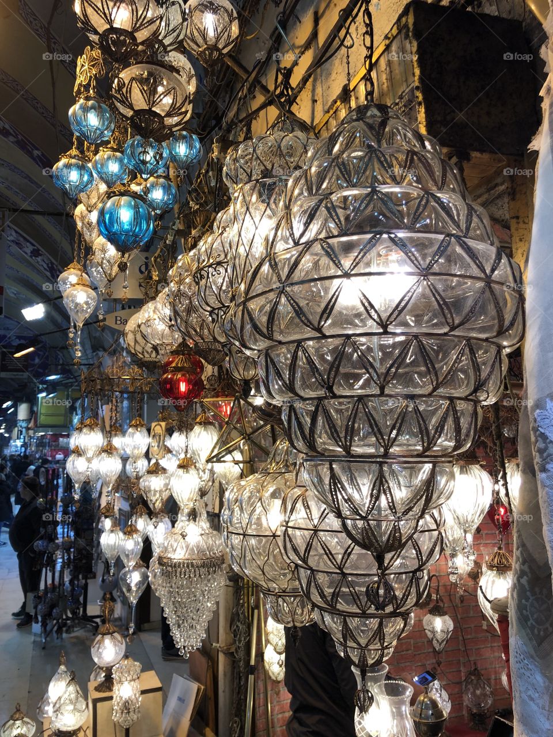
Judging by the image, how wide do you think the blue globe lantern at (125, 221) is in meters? 0.17 metres
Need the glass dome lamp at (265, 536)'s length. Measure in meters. 0.43 metres
